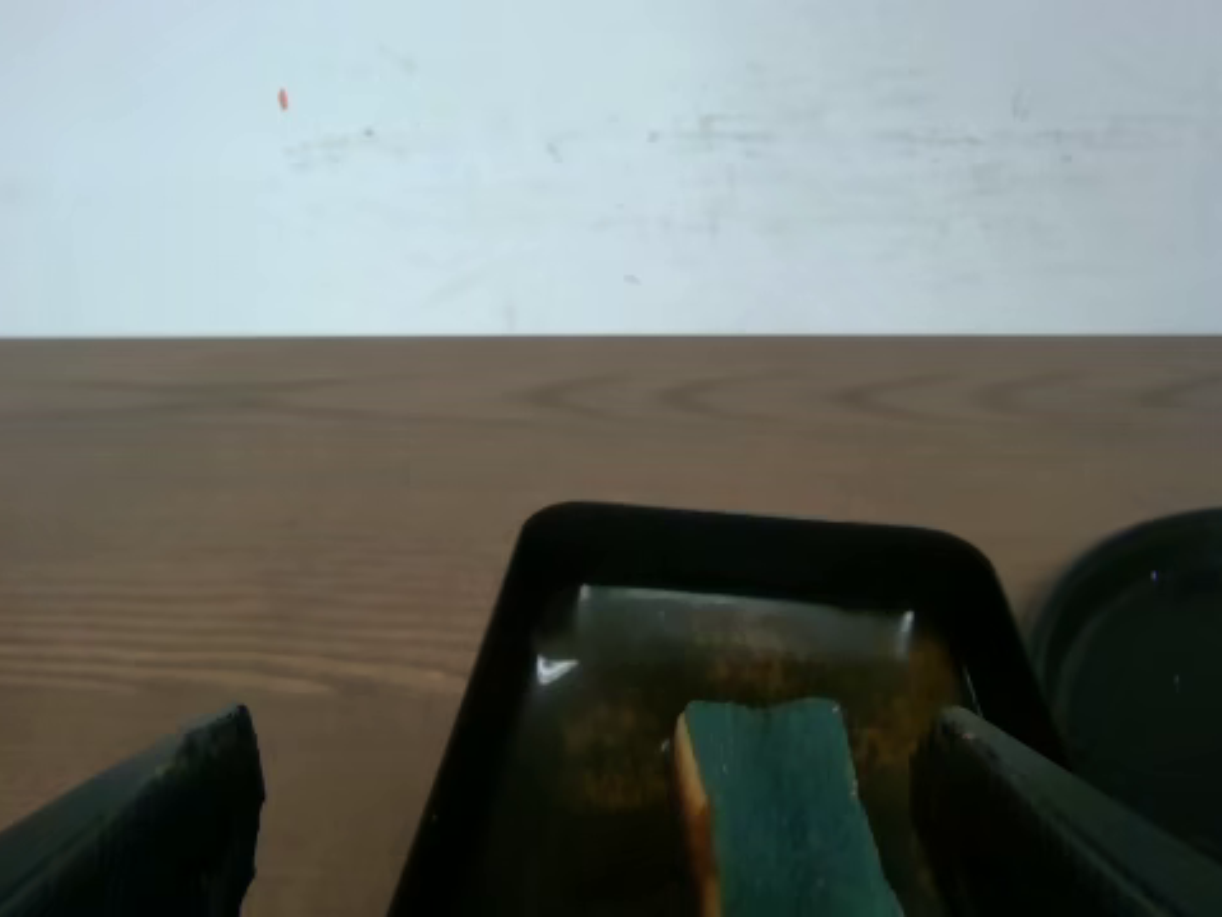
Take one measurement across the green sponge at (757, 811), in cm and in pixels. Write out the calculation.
Real size ≈ 5.3 cm
Opposite edges: (681, 815), (859, 807)
Apparent size = √((859 − 681)² + (815 − 807)²) = 178 px
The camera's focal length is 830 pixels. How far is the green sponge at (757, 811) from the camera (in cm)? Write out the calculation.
Distance = focal length × real size ÷ apparent size = 830 × 5.3 ÷ 178 = 24.7 cm
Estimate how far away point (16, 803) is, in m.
0.277
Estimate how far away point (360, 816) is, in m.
0.273
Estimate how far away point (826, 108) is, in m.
0.516
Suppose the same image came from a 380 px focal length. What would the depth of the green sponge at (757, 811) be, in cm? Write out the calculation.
Distance = focal length × real size ÷ apparent size = 380 × 5.3 ÷ 178 = 11.3 cm
